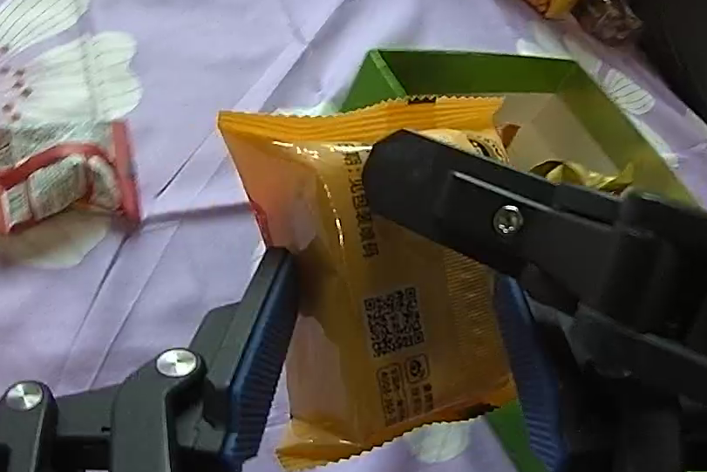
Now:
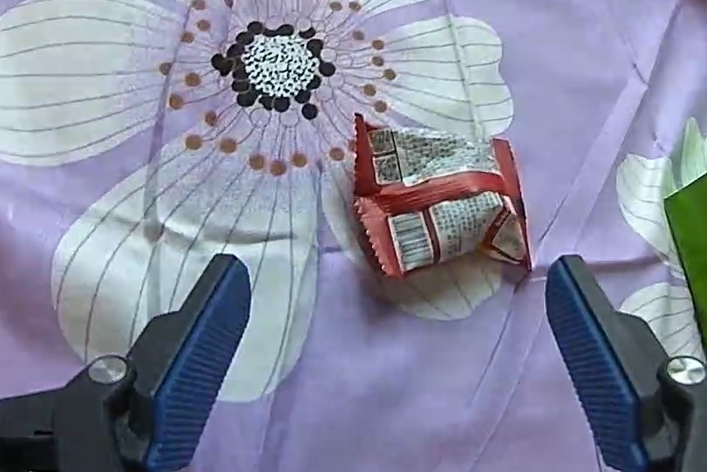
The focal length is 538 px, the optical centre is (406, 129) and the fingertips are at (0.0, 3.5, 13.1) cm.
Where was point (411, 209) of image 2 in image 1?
[16, 182]
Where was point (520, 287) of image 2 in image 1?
[131, 236]
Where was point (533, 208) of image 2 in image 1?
[149, 169]
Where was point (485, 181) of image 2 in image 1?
[73, 149]
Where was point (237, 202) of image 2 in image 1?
out of view
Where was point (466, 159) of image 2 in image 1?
[64, 136]
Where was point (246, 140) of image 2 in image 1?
out of view
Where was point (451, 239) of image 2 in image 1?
[41, 197]
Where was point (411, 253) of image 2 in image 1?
[14, 214]
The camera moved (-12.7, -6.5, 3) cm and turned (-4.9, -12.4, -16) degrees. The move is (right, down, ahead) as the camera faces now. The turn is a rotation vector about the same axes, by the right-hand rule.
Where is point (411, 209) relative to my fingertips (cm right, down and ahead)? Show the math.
Match in image 1: (16, 182)
Lens distortion: too large to triangulate
Depth by eye ~ 19.3 cm
Right of the camera = (x - centre x) * depth / focal length = (411 - 406) * 19.3 / 538 = 0.2 cm
Down from the camera = (y - centre y) * depth / focal length = (209 - 129) * 19.3 / 538 = 2.9 cm
From the fingertips = (right, down, depth) - fingertips = (0.2, 2.9, 19.3) - (0.0, 3.5, 13.1) = (0.2, -0.6, 6.2) cm
Between the fingers? no
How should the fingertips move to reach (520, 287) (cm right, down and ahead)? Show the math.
Match in image 1: (131, 236)
Lens distortion: too large to triangulate
Depth by eye ~ 21.0 cm
Right of the camera ~ 4.6 cm
Down from the camera ~ 6.5 cm
From the fingertips = (right, down, depth) - fingertips = (4.6, 6.5, 21.0) - (0.0, 3.5, 13.1) = (4.6, 3.0, 7.9) cm
Between the fingers? no
